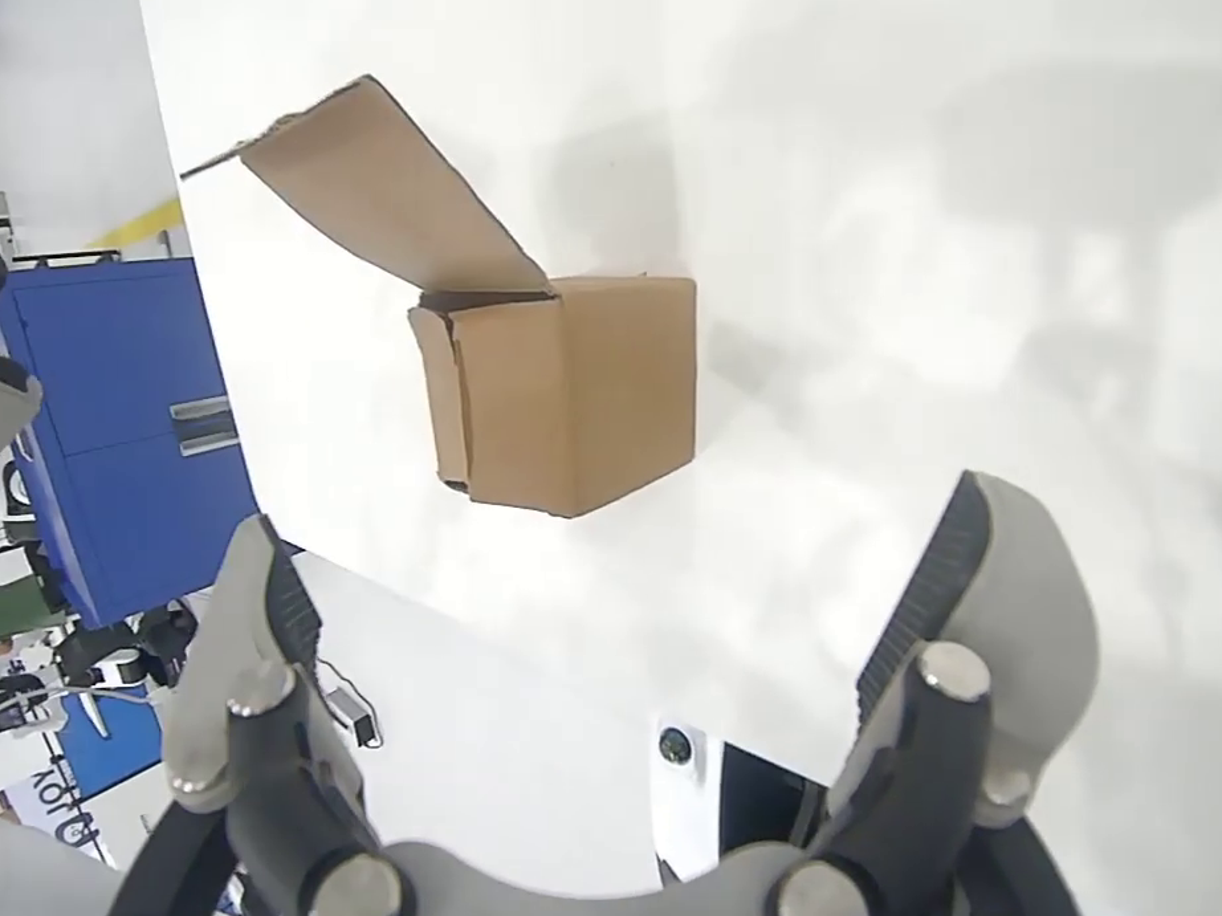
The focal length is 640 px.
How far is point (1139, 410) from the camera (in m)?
0.177
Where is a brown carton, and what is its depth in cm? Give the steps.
Position in the image: (558, 389)
Opposite edges: (380, 83), (635, 488)
Size in the image = sqrt((635 - 380)^2 + (488 - 83)^2) = 479 px
Actual size ≈ 15.4 cm
Depth = focal length * actual size / size in the image = 640 * 15.4 / 479 = 20.6 cm
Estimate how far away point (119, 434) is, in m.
1.099
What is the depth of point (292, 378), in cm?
52.4
